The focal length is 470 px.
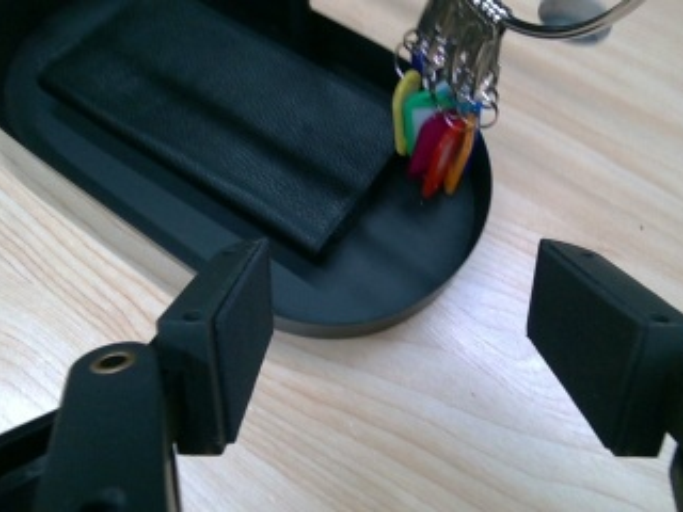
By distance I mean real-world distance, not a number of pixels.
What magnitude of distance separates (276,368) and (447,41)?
16.3cm

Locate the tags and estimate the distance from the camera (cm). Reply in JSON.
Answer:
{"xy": [436, 133], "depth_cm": 21.7}

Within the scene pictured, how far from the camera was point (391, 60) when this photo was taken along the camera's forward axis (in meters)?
0.25

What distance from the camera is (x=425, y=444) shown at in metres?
0.20

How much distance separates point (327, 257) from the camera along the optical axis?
0.23 metres

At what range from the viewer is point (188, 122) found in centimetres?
25.1

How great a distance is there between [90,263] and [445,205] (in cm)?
18.2

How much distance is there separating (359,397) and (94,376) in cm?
15.7

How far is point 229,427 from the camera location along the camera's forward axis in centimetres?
7.7

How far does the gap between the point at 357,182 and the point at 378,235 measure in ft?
0.10

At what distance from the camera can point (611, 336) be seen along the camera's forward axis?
75 mm

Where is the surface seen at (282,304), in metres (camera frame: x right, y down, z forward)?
(-0.028, 0.023, 0.226)

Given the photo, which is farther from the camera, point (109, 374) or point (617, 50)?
point (617, 50)

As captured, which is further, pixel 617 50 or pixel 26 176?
pixel 617 50

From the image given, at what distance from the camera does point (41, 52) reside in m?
0.29

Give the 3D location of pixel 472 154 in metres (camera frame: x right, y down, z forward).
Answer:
(0.069, -0.053, 0.239)

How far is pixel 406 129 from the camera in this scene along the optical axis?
226 mm

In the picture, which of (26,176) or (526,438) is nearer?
(526,438)
